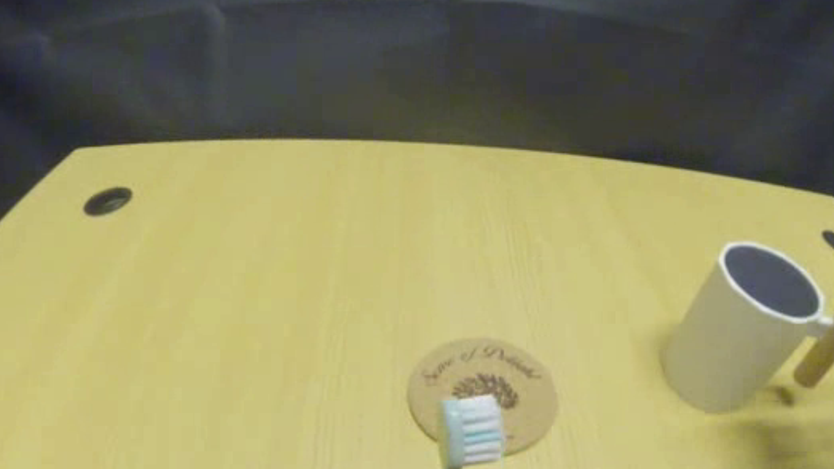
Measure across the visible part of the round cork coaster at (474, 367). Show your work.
Actual size ≈ 10.1 cm
Opposite edges: (410, 378), (557, 406)
Size in the image = √((557 − 410)² + (406 − 378)²) = 150 px
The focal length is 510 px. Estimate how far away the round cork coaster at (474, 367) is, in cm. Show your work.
Depth = focal length × actual size ÷ size in the image = 510 × 10.1 ÷ 150 = 34.3 cm
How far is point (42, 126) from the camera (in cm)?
60.9
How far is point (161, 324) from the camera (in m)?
0.350
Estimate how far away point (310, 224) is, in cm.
46.9
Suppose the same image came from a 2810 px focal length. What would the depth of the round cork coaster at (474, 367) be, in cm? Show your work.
Depth = focal length × actual size ÷ size in the image = 2810 × 10.1 ÷ 150 = 189.2 cm
